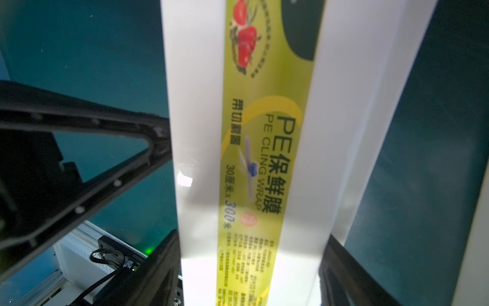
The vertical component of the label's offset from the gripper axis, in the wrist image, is 9 cm up.
